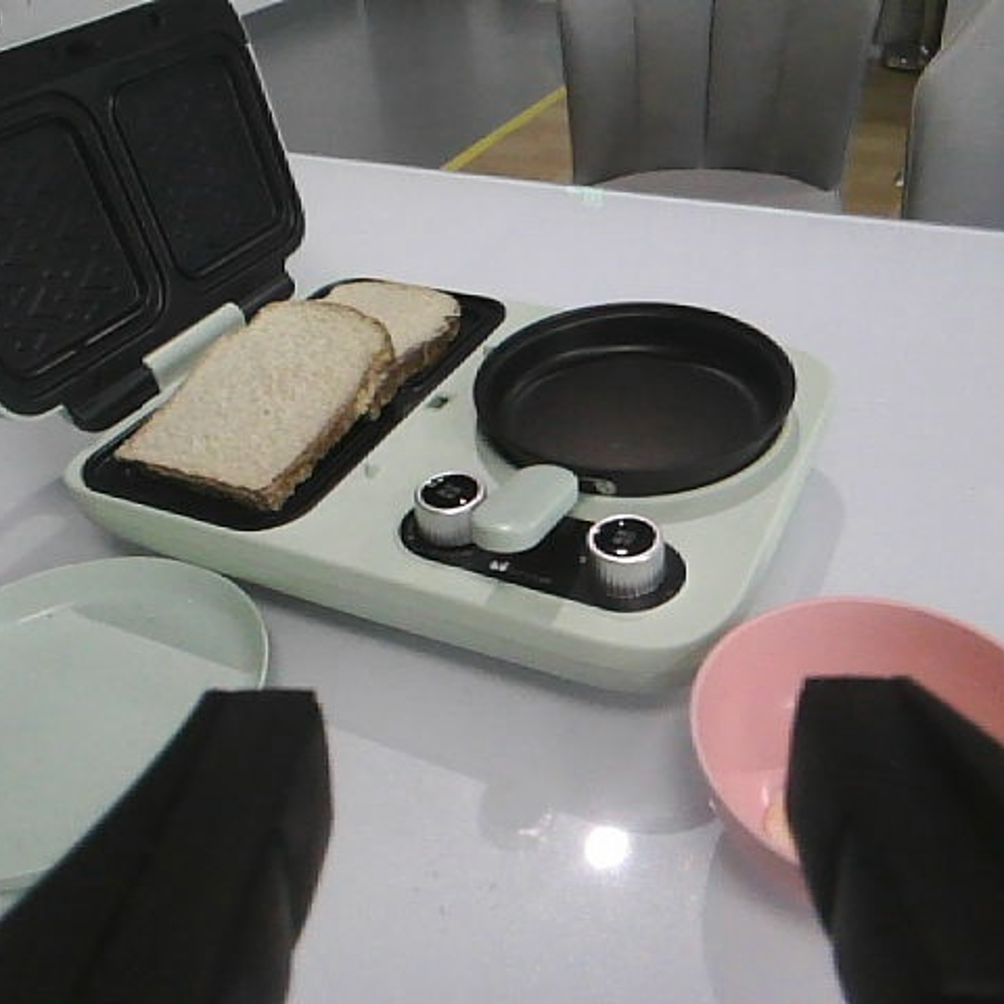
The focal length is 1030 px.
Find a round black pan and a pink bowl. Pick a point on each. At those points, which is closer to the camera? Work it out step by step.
Round black pan: pixel (653, 398), depth ≈ 55.5 cm
Pink bowl: pixel (843, 636), depth ≈ 41.3 cm
Compare the depths: 41.3 < 55.5
Answer: pink bowl
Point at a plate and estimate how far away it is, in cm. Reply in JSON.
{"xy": [21, 712], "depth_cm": 46.9}
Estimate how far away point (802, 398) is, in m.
0.536
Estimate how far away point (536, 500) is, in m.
0.421
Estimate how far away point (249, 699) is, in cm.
10.8
